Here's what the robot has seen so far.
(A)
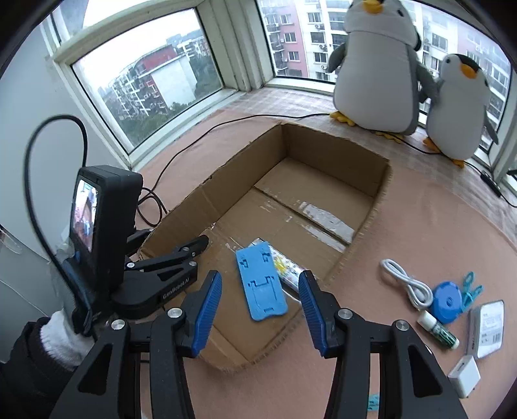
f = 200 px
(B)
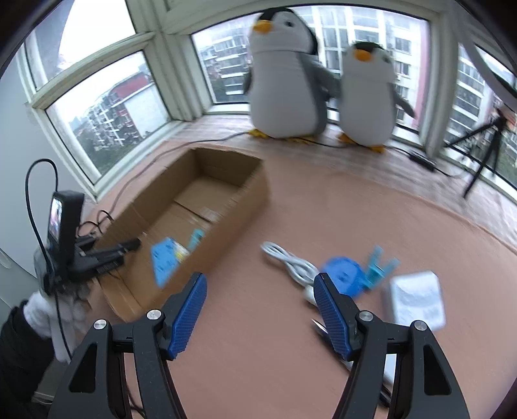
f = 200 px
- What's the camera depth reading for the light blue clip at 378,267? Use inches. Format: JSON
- {"value_in": 7.8}
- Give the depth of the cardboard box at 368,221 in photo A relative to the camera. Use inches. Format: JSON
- {"value_in": 5.9}
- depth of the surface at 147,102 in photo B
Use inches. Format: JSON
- {"value_in": 19.3}
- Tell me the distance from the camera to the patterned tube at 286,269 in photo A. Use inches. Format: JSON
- {"value_in": 7.7}
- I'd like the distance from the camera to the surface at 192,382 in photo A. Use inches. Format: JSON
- {"value_in": 6.3}
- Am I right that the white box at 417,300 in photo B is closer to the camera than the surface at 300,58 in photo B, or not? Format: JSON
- {"value": true}
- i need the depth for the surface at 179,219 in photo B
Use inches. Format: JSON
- {"value_in": 12.1}
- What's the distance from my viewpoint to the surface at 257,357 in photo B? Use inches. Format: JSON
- {"value_in": 6.8}
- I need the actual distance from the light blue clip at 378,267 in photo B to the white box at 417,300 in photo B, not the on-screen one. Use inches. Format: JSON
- {"value_in": 2.5}
